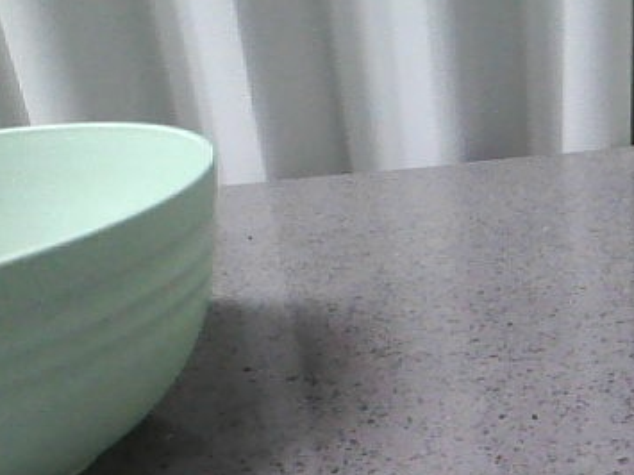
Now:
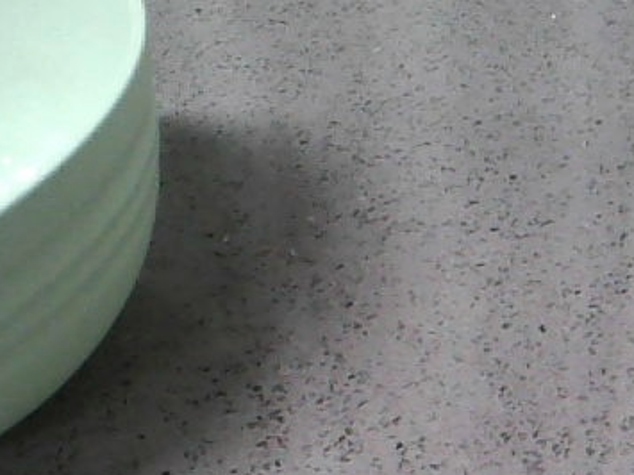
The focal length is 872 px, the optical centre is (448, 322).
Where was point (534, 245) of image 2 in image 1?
[528, 364]
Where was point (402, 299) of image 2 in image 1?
[411, 402]
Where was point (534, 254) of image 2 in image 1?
[528, 370]
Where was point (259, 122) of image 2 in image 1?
[295, 300]
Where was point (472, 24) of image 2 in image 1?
[477, 235]
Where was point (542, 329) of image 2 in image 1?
[534, 417]
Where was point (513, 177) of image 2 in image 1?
[510, 324]
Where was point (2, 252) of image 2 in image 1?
[90, 268]
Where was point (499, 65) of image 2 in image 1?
[499, 258]
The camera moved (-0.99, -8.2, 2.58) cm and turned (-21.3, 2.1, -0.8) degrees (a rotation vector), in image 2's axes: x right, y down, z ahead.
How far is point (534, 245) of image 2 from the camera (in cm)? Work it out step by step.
In image 1: (528, 364)
Lens distortion: small
With the camera's turn undone = (528, 364) rotated by (21.3, -2.1, 0.8) degrees = (501, 31)
Shift in y = 31 - 245 = -214 px
Pixels from centre = 31 - 322 = -291 px
Depth = (focal length * move down - pixels from centre * move ahead) / shift = (872 * (-8.2) - (-291) * 2.58) / (-214) = (-7150.4 - (-750.78)) / (-214) = -6399.62 / (-214) = 29.9 cm
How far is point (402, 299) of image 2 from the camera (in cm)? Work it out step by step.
In image 1: (411, 402)
Lens distortion: small
With the camera's turn undone = (411, 402) rotated by (21.3, -2.1, 0.8) degrees = (378, 70)
Shift in y = 70 - 299 = -229 px
Pixels from centre = 70 - 322 = -252 px
Depth = (focal length * move down - pixels from centre * move ahead) / shift = (872 * (-8.2) - (-252) * 2.58) / (-229) = (-7150.4 - (-650.16)) / (-229) = -6500.24 / (-229) = 28.4 cm
